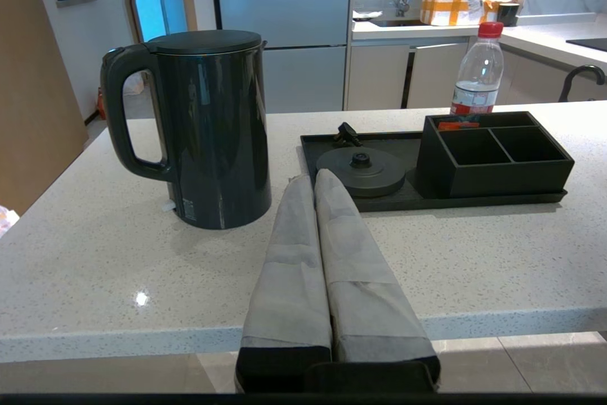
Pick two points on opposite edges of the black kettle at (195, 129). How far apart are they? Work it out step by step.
Actual span ≈ 18.0 cm
Edges: (110, 133), (265, 127)
Apparent span = √((265 − 110)² + (133 − 127)²) = 155 px
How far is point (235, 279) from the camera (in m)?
0.420
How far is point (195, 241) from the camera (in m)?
0.479
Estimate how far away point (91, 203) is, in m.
0.561
